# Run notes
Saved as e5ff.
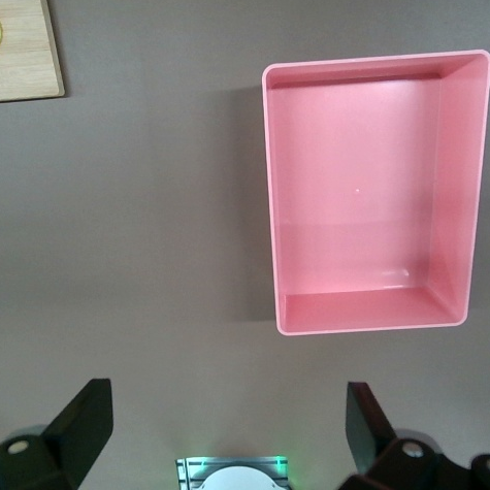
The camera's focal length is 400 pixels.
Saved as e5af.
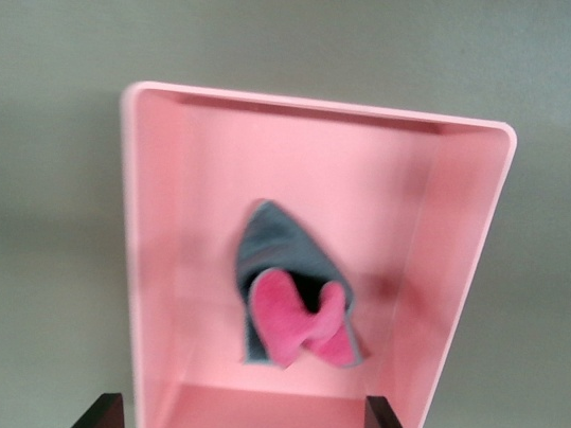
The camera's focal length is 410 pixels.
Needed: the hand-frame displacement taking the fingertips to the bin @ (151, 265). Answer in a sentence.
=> Getting the fingertips onto the bin @ (151, 265) requires moving 8.5 centimetres left, 3.4 centimetres up and 16.2 centimetres forward.
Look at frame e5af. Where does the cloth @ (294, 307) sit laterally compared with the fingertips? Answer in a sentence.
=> I need to move sideways to line up with the cloth @ (294, 307), and the move is 2.8 centimetres right.
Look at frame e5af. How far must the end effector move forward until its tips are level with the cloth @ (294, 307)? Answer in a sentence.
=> Moving straight along its axis, the tool tip reaches the level of the cloth @ (294, 307) after 16.7 centimetres.
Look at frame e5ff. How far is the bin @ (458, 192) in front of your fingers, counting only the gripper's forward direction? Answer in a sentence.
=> The forward offset of the bin @ (458, 192) from the gripper's fingertips along the gripper's axis is 33.7 centimetres.
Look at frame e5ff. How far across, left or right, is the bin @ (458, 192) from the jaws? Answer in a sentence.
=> The sideways correction needed to align the end effector with the bin @ (458, 192) is 26.0 centimetres right.
